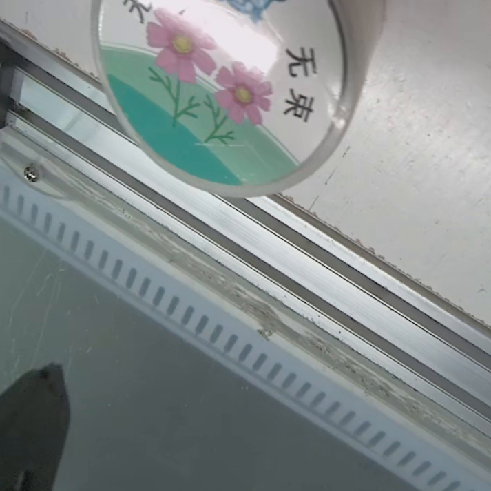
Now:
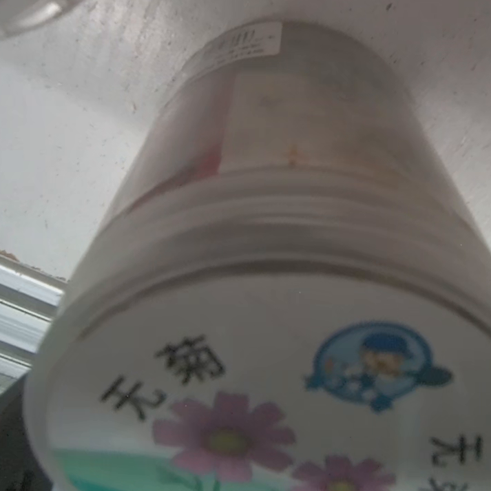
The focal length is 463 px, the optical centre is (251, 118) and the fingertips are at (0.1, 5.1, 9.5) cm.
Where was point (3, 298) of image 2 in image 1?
[107, 122]
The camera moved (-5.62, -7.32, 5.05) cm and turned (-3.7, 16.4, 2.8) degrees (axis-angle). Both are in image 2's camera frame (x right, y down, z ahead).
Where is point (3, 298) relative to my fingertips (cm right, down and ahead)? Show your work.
Match in image 1: (107, 122)
Lens distortion: small
Without the rotation = (107, 122) rotated by (3.7, -16.4, -2.8) degrees = (-58, 102)
Disparity in y = 102 - 298 = -196 px
Pixels from centre = 102 - 118 = -16 px
Depth = (focal length * move down - pixels from centre * move ahead) / disparity = (463 * (-7.32) - (-16) * 5.05) / (-196) = (-3389.16 - (-80.8)) / (-196) = -3308.36 / (-196) = 16.9 cm
Right of the camera ~ -9.2 cm
Down from the camera ~ 6.2 cm
From the fingertips = (right, down, depth) - fingertips = (-9.2, 6.2, 16.9) - (0.1, 5.1, 9.5) = (-9.3, 1.1, 7.4) cm
If I closed now, would that point be between the fingertips? no
